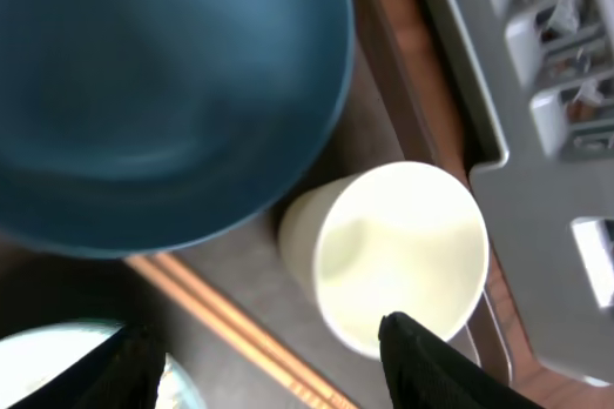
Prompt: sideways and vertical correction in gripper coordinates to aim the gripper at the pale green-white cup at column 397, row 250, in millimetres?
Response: right: 65 millimetres / down: 35 millimetres

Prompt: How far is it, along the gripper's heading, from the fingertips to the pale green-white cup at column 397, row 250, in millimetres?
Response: 89 millimetres

